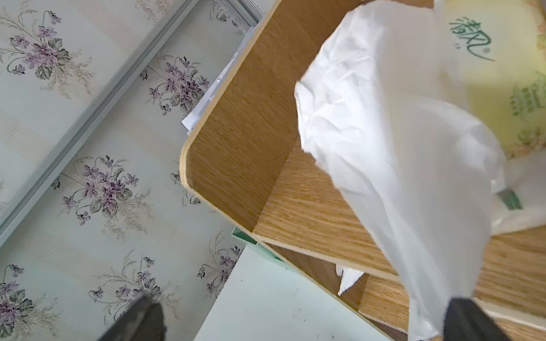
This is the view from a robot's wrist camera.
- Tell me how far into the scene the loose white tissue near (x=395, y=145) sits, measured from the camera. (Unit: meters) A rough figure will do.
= 0.11
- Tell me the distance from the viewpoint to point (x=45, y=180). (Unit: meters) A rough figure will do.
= 0.64
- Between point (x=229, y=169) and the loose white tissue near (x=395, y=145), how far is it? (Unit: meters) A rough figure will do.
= 0.19
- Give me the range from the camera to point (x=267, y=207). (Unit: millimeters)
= 308
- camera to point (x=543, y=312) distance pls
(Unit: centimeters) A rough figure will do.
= 16
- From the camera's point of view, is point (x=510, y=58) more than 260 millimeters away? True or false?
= False.
